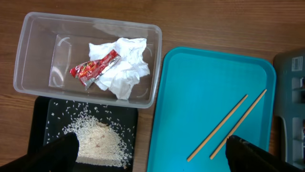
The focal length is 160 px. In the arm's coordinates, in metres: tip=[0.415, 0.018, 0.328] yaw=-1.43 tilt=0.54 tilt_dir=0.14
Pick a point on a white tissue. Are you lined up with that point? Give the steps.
White tissue: at (124, 69)
Spot straight below the gripper: (152, 108)
Gap right in the image ≈ -0.073 m
Gap up in the image ≈ 0.104 m
Image right, in the arm's axes = (cos(yaw), sin(yaw)) = (cos(-1.43), sin(-1.43)) = (0.140, -0.990)
Image up, in the arm's axes = (-sin(yaw), cos(yaw)) = (0.990, 0.140)
Move = gap right · image right + gap up · image up = -0.073 · (0.140, -0.990) + 0.104 · (0.990, 0.140) = (0.093, 0.087) m
New position = tip + move = (0.415, 0.018) + (0.093, 0.087) = (0.508, 0.105) m
Distance to move = √(0.093² + 0.087²) = 0.127 m
Lined up (within 0.02 m)? 0.127 ≥ 0.02, so no
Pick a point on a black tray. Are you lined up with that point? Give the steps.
Black tray: at (40, 119)
Spot straight below the gripper: (152, 108)
Gap right in the image ≈ -0.301 m
Gap up in the image ≈ -0.031 m
Image right, in the arm's axes = (cos(yaw), sin(yaw)) = (cos(-1.43), sin(-1.43)) = (0.140, -0.990)
Image up, in the arm's axes = (-sin(yaw), cos(yaw)) = (0.990, 0.140)
Move = gap right · image right + gap up · image up = -0.301 · (0.140, -0.990) + (-0.031) · (0.990, 0.140) = (-0.073, 0.294) m
New position = tip + move = (0.415, 0.018) + (-0.073, 0.294) = (0.342, 0.312) m
Distance to move = √((-0.073)² + 0.294²) = 0.303 m
Lined up (within 0.02 m)? 0.303 ≥ 0.02, so no
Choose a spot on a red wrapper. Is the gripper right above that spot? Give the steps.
Red wrapper: at (96, 68)
Spot straight below the gripper: (152, 108)
Gap right in the image ≈ -0.148 m
Gap up in the image ≈ 0.104 m
Image right, in the arm's axes = (cos(yaw), sin(yaw)) = (cos(-1.43), sin(-1.43)) = (0.140, -0.990)
Image up, in the arm's axes = (-sin(yaw), cos(yaw)) = (0.990, 0.140)
Move = gap right · image right + gap up · image up = -0.148 · (0.140, -0.990) + 0.104 · (0.990, 0.140) = (0.082, 0.161) m
New position = tip + move = (0.415, 0.018) + (0.082, 0.161) = (0.497, 0.179) m
Distance to move = √(0.082² + 0.161²) = 0.181 m
Lined up (within 0.02 m)? 0.181 ≥ 0.02, so no
